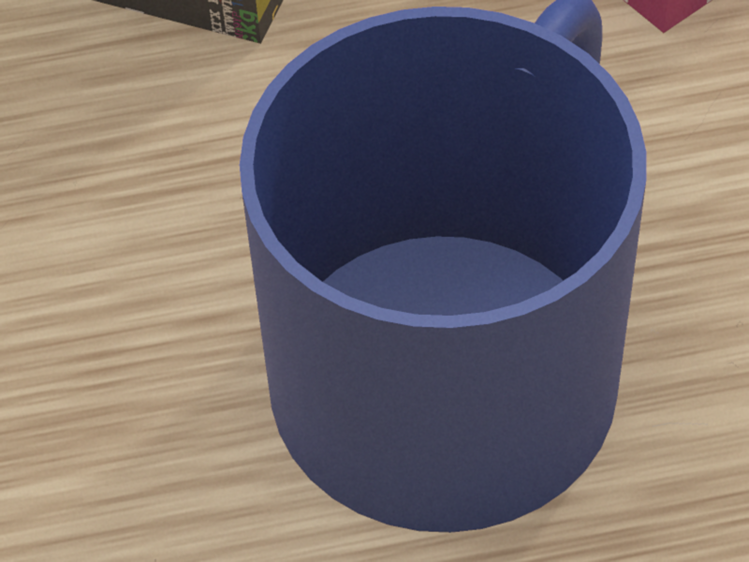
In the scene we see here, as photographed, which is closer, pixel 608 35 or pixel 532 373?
pixel 532 373

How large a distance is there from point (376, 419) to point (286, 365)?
0.088ft

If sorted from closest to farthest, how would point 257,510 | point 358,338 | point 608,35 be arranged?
point 358,338
point 257,510
point 608,35

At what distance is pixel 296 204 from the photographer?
493 mm

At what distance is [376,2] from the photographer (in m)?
0.591

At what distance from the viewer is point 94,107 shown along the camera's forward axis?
22.51 inches

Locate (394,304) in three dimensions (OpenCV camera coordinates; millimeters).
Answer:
(5, 6, 525)

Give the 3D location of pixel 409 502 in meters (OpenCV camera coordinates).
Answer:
(0.008, 0.053, 0.481)

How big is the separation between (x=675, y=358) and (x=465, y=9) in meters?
0.112

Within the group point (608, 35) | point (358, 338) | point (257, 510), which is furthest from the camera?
point (608, 35)

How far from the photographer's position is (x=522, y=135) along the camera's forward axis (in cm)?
49.4

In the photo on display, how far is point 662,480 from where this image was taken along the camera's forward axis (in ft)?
1.635

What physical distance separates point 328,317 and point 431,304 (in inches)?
3.93

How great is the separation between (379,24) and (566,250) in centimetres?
8.7

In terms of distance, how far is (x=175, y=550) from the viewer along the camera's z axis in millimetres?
491

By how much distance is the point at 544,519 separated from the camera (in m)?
0.493

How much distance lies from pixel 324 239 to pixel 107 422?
0.072 metres

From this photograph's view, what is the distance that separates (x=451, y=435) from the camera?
453 mm

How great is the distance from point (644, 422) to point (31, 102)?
0.198m

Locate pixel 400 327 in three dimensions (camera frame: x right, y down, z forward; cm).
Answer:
(0.5, 1.0, 41.9)

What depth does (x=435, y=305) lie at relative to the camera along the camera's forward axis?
525mm

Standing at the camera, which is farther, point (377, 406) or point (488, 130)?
point (488, 130)
